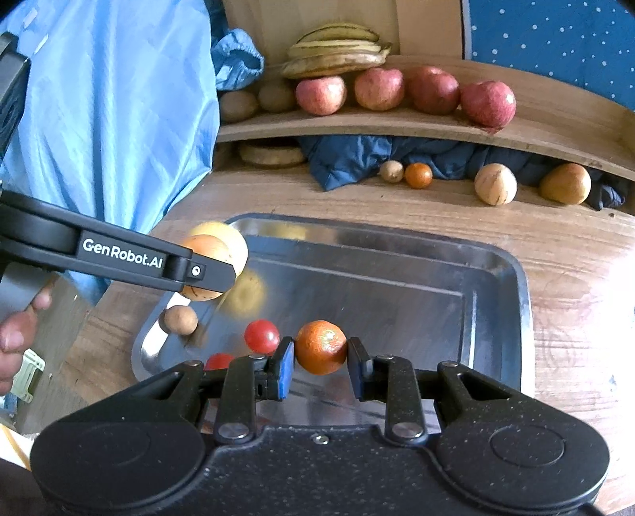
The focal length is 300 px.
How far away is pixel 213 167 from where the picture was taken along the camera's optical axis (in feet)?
1.398

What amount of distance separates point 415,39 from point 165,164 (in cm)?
37.9

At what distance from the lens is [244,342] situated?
0.733 ft

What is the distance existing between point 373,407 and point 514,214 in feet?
0.840

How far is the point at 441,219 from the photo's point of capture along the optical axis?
0.287 metres

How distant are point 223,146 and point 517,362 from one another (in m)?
0.463

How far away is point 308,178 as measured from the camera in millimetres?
372

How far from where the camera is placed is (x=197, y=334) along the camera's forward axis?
0.232 metres

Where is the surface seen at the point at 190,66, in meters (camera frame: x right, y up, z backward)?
(-0.182, 0.286, -0.308)

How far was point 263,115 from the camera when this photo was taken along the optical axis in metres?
0.389

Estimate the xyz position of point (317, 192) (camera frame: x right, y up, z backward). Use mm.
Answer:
(-6, 95, -346)

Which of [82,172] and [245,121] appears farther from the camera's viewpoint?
[245,121]

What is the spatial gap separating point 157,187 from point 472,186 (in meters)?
0.395

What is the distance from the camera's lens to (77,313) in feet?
4.069

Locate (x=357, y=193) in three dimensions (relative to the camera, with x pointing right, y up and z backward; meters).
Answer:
(0.041, 0.092, -0.335)

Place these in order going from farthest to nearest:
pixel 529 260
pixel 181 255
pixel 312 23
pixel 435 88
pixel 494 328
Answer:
pixel 312 23 → pixel 435 88 → pixel 529 260 → pixel 494 328 → pixel 181 255

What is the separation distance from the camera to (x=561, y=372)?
159mm

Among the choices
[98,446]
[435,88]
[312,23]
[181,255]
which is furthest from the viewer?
[312,23]

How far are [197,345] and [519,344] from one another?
0.249 meters

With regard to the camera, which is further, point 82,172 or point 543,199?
point 543,199

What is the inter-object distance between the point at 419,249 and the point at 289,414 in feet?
0.568

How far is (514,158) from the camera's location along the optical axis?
288 millimetres

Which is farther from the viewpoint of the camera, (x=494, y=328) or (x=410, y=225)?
(x=410, y=225)
